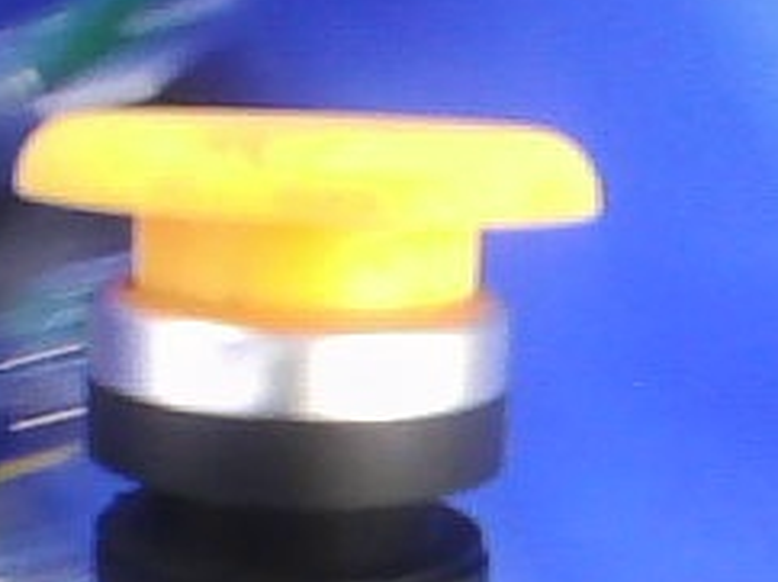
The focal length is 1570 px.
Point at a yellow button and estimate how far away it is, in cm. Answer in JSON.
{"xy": [278, 217], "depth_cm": 9.8}
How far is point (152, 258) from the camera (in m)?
0.11
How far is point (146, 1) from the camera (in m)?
0.30
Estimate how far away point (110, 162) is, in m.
0.10
